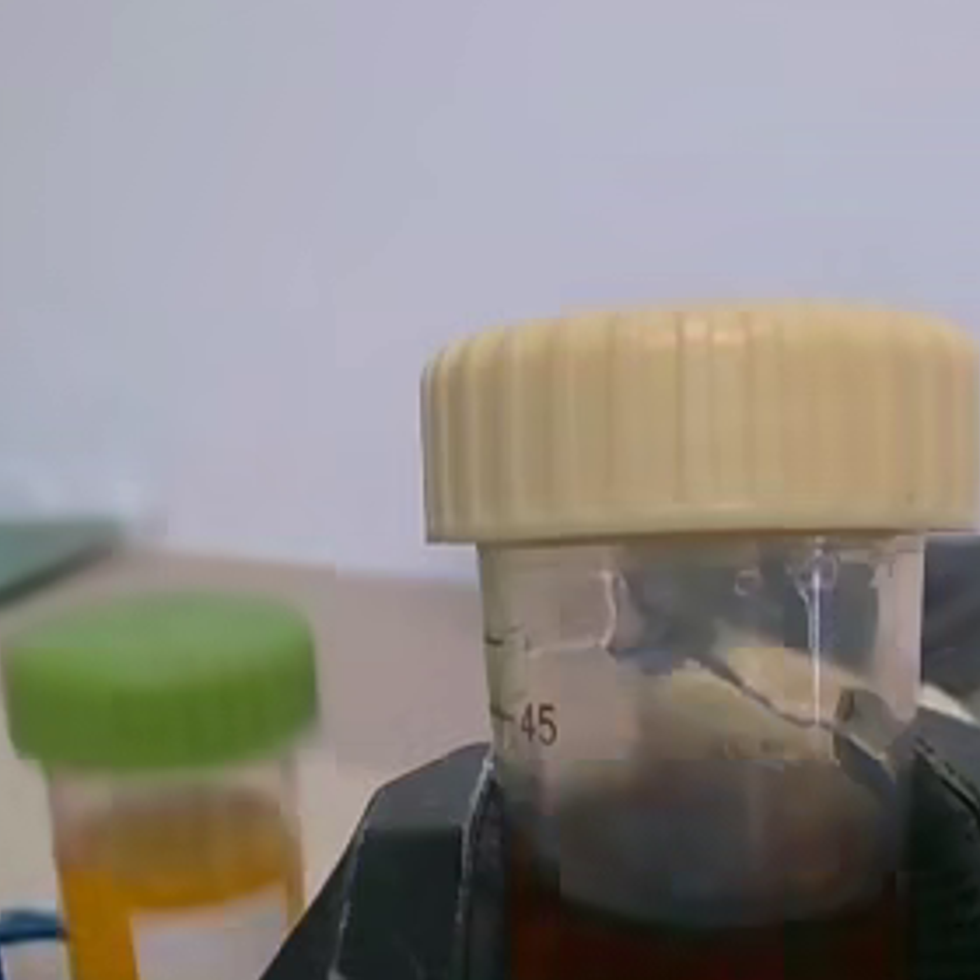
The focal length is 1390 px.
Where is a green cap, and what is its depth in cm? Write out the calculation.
Pixel: (145, 684)
Edges: (8, 689), (313, 675)
Apparent size = sqrt((313 - 8)**2 + (689 - 675)**2) = 305 px
Physical size ~ 3.1 cm
Distance = focal length * physical size / apparent size = 1390 * 3.1 / 305 = 14.1 cm
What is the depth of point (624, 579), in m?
0.077
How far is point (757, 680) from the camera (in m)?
0.076
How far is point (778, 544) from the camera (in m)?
0.075
